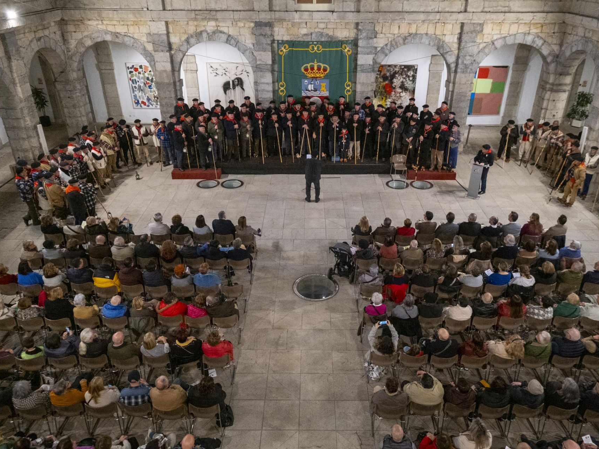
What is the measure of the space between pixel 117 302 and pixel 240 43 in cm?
1111

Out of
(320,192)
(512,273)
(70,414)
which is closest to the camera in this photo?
(70,414)

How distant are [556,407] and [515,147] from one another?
43.5ft

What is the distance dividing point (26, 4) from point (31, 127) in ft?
11.5

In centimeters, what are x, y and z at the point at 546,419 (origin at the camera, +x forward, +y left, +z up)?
(718, -359, -282)

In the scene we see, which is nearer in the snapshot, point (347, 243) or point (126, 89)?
point (347, 243)

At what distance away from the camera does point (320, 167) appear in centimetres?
1347

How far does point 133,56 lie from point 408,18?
419 inches

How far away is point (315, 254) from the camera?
1158cm

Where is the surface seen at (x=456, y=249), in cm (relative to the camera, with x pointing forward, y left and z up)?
(991, -314, -51)

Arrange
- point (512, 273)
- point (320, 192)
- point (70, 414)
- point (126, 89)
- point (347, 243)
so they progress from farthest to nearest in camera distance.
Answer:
point (126, 89)
point (320, 192)
point (347, 243)
point (512, 273)
point (70, 414)

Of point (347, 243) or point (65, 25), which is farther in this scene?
point (65, 25)

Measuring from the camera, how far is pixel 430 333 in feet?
30.6

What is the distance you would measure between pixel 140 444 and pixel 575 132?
1882 cm

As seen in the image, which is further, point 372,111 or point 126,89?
point 126,89

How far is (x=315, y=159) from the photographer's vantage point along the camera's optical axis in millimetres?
13431

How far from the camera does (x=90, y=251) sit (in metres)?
10.0

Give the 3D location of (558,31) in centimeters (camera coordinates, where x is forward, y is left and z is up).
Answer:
(1621, -849, 635)

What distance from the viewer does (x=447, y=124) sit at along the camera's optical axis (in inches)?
586

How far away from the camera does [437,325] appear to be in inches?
337

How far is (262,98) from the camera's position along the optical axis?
57.0 ft

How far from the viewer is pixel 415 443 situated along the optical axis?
23.5 feet

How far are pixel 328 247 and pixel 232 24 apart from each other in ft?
29.3
